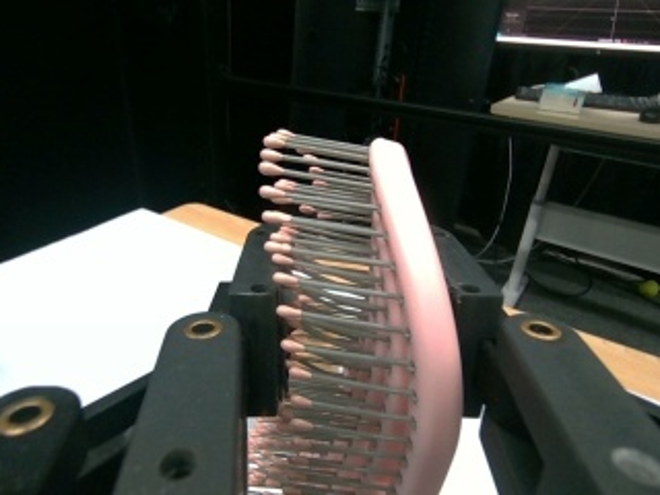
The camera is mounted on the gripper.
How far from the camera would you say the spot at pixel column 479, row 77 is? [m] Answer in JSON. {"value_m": 1.50}
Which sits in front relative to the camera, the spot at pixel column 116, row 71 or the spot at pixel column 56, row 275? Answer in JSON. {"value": "spot at pixel column 56, row 275"}
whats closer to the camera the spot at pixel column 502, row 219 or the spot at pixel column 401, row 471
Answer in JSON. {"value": "spot at pixel column 401, row 471"}
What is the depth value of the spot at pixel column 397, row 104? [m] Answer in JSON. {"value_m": 1.16}
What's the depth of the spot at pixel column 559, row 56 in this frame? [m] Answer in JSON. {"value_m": 1.69}
